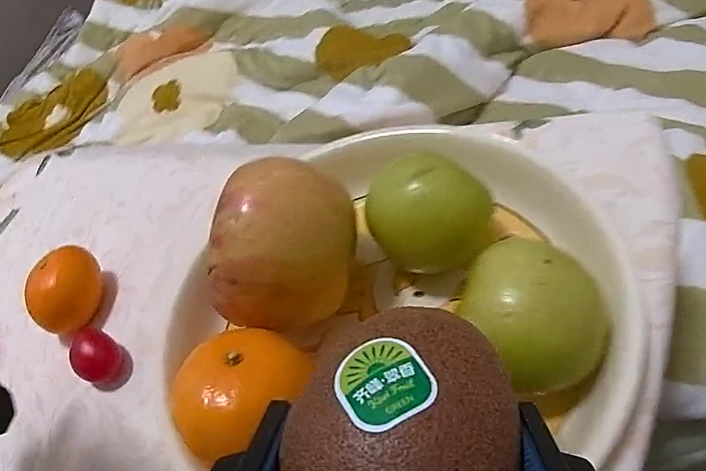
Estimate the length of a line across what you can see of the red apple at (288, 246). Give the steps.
True size: about 5.7 cm
Edges: (209, 233), (354, 257)
Size in pixels = sqrt((354 - 209)^2 + (257 - 233)^2) = 147 px
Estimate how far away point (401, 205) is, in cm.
18.7
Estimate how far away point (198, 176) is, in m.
0.312
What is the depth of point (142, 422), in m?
0.216
